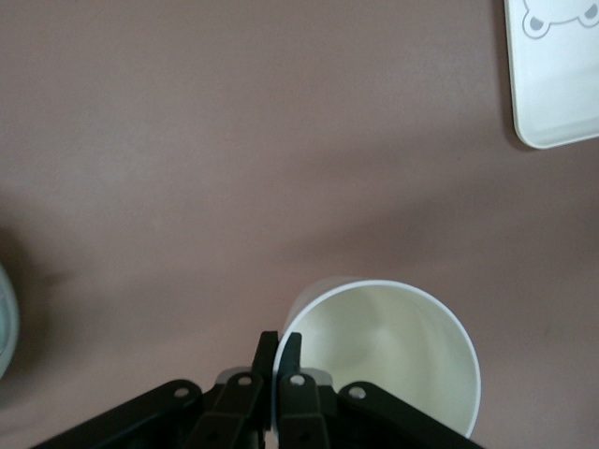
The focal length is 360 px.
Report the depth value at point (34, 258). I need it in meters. 0.374 m
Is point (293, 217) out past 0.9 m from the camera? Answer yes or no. No
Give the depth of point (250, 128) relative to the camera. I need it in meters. 0.375 m
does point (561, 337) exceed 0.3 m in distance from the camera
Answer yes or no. Yes
